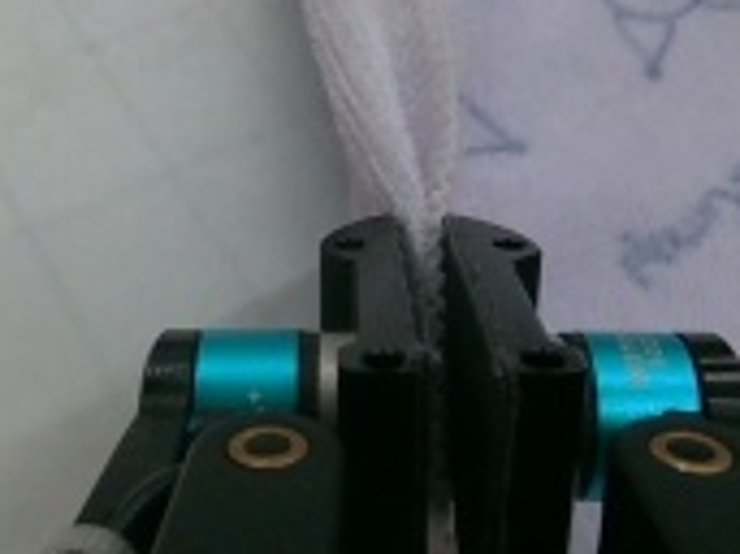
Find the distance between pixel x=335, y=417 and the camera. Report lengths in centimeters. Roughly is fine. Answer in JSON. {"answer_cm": 8}
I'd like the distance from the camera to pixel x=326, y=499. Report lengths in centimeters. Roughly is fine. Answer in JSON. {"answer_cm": 6}
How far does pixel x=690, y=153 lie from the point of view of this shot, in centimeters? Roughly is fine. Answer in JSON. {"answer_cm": 13}
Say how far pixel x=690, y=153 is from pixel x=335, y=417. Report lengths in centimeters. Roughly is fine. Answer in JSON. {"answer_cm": 8}
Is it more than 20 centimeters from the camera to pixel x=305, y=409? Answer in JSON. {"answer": false}
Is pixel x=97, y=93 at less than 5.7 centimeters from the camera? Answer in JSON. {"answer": false}
